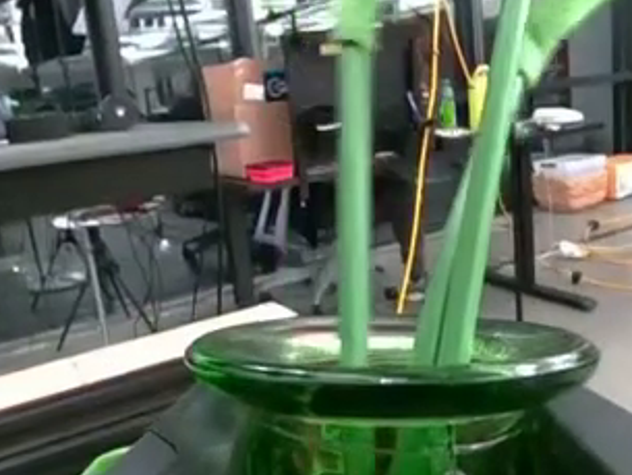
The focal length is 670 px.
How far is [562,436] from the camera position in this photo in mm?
75

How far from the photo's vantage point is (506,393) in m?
0.075

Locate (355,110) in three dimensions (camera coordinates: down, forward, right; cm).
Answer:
(-1.8, 9.8, 0.6)

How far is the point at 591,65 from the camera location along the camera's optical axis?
4187mm

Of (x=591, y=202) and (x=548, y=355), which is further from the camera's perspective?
(x=591, y=202)

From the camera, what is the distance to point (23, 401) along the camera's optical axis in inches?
14.54

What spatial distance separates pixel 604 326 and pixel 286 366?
9.211ft

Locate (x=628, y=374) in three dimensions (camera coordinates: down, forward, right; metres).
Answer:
(0.459, 2.202, 1.051)

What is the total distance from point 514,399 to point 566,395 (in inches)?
0.45

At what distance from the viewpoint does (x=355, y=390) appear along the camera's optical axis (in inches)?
2.93

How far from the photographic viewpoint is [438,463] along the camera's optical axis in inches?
2.97

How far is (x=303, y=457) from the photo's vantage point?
0.256 feet

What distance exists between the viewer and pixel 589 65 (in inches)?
164.45

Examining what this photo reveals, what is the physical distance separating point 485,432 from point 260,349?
3.0 centimetres

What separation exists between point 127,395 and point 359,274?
31.0 centimetres

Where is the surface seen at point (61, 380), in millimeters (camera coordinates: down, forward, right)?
(85, 398, -150)

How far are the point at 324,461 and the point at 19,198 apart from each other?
2.117 ft

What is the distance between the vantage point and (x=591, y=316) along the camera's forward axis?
273.0cm
